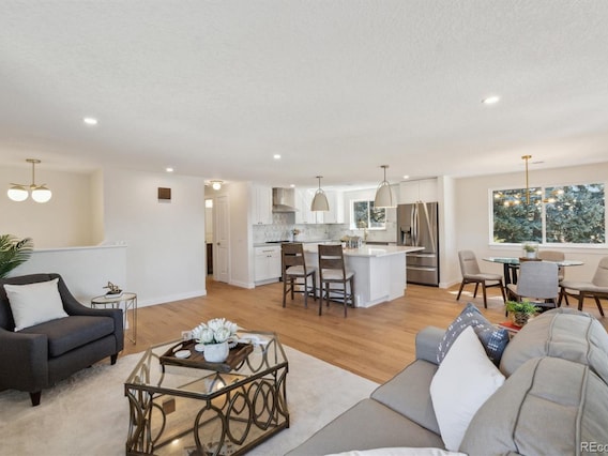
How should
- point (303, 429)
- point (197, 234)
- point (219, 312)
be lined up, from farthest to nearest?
1. point (197, 234)
2. point (219, 312)
3. point (303, 429)

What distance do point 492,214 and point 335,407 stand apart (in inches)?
230

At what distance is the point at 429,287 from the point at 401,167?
276 cm

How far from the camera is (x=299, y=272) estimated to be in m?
5.24

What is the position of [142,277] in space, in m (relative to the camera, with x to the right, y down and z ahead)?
(-2.74, 0.85, 5.36)

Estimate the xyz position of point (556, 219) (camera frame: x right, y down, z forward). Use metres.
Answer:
(4.72, -0.15, 5.80)

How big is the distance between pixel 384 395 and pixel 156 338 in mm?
3139

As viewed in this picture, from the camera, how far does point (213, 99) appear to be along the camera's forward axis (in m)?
2.37

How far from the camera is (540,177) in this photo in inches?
231

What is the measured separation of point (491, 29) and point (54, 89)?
2744 millimetres

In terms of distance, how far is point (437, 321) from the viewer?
4289 millimetres

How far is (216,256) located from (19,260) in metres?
4.52

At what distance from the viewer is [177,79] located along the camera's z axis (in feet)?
6.78

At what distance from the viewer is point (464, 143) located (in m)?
3.79

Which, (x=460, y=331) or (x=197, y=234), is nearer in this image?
(x=460, y=331)

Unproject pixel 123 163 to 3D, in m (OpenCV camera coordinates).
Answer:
(-2.65, -0.95, 4.63)

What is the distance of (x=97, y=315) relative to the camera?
10.1ft

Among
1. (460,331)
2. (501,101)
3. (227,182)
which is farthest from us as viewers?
(227,182)

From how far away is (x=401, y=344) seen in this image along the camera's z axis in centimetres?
350

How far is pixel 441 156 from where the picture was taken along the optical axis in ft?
14.9

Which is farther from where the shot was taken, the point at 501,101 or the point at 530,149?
the point at 530,149

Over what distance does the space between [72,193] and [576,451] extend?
266 inches
